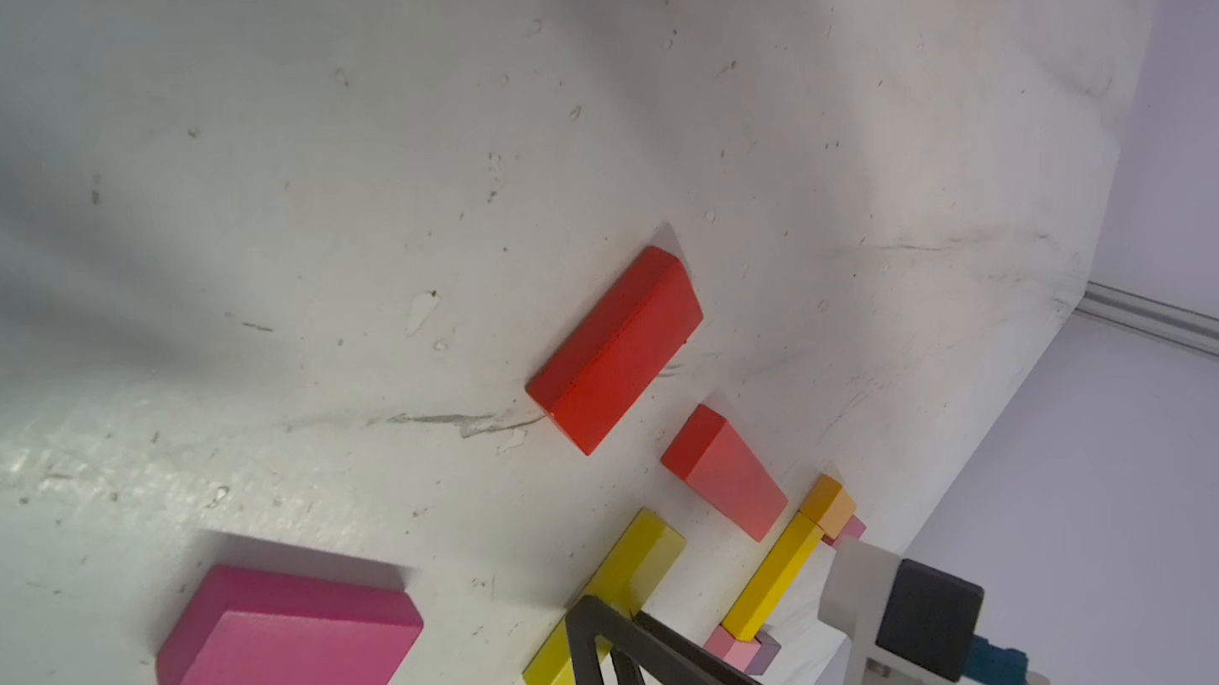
- Width of the red block seen at (612, 357) please. Use cm.
- 3 cm
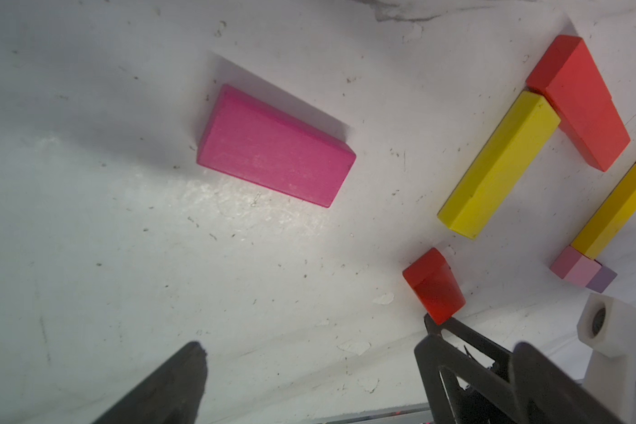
- Width of the magenta block seen at (261, 145) please. Use cm.
- 3 cm
